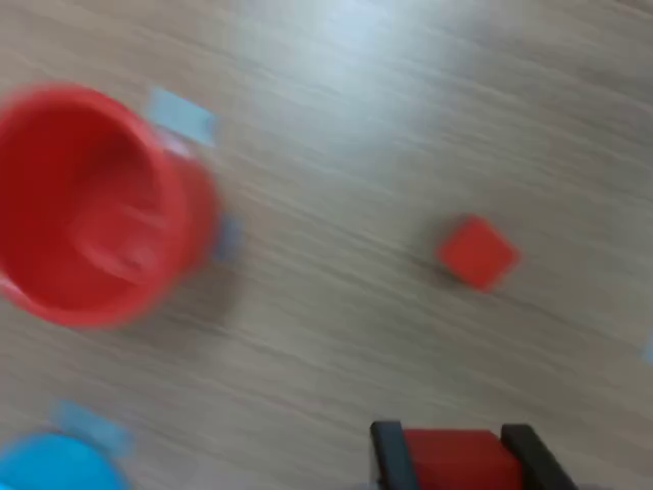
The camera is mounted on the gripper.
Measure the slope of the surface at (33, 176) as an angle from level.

85°

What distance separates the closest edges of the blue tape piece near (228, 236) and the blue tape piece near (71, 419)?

108 mm

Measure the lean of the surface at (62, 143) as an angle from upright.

5°

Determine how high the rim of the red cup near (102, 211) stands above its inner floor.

69 mm

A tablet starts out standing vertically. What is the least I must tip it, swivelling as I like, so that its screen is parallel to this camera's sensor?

79°

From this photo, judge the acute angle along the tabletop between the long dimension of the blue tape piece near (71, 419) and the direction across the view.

22°

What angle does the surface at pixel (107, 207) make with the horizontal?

8°

